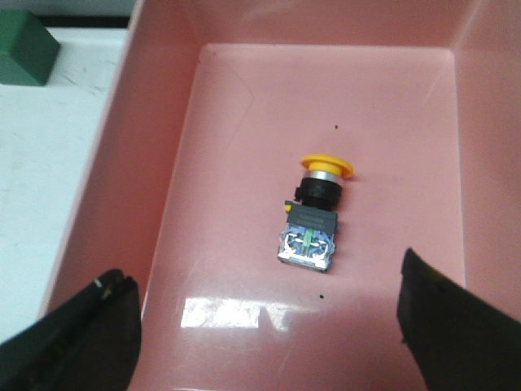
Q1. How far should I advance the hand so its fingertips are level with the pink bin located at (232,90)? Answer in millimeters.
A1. 250

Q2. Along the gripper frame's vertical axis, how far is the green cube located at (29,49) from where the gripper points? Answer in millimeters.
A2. up by 59

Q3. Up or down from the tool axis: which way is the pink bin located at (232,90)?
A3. up

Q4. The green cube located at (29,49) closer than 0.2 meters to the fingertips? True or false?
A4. False

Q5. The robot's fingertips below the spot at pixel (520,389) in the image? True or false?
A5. False

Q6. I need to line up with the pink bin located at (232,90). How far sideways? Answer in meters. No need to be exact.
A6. left by 0.03

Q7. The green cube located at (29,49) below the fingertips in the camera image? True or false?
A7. False

